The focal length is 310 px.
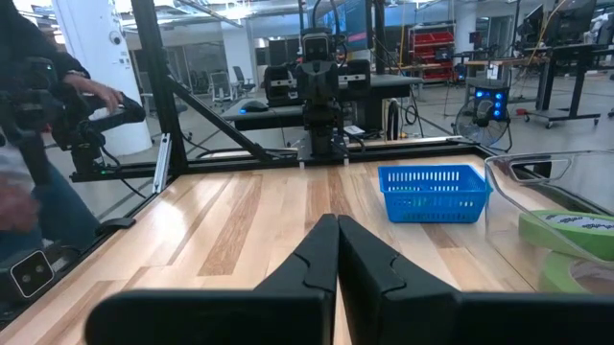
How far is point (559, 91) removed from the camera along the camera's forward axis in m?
4.169

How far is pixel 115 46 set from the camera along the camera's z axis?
3.492 metres

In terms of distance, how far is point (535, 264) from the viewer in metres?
0.347

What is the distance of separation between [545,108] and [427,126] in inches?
63.04

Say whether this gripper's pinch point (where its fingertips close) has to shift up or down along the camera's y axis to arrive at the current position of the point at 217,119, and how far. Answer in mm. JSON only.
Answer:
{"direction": "up", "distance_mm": 151}

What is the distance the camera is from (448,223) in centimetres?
45.8

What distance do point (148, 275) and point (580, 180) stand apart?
25.37 inches

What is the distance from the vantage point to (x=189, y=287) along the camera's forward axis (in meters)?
0.373

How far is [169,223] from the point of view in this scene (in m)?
0.536

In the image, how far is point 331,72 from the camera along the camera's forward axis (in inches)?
20.96

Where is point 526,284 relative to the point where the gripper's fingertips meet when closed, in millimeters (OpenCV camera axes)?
(218, 97, 213)

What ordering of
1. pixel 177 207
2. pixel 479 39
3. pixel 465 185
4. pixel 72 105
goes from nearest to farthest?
pixel 465 185 → pixel 177 207 → pixel 72 105 → pixel 479 39

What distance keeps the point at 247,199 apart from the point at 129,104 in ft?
1.910

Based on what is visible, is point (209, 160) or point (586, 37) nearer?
point (209, 160)

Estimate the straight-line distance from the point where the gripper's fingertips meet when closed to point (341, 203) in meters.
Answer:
0.450

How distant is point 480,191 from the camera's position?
1.395 feet

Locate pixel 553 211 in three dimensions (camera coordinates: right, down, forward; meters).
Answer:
(0.331, 0.050, 0.414)

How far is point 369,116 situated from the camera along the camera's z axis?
1384 millimetres

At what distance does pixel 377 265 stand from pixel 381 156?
0.718m

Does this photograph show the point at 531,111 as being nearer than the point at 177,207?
No

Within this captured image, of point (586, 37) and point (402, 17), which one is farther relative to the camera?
point (402, 17)

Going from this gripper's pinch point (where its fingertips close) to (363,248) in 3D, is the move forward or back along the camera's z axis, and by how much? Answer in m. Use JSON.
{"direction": "back", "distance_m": 0.033}

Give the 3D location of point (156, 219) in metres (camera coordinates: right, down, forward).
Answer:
(-0.268, 0.081, 0.552)

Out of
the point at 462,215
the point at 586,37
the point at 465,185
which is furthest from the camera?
the point at 586,37

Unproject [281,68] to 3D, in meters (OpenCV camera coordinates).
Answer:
(-0.048, -0.198, 0.580)

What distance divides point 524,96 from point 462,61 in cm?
96.5

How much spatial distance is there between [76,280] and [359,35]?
964 millimetres
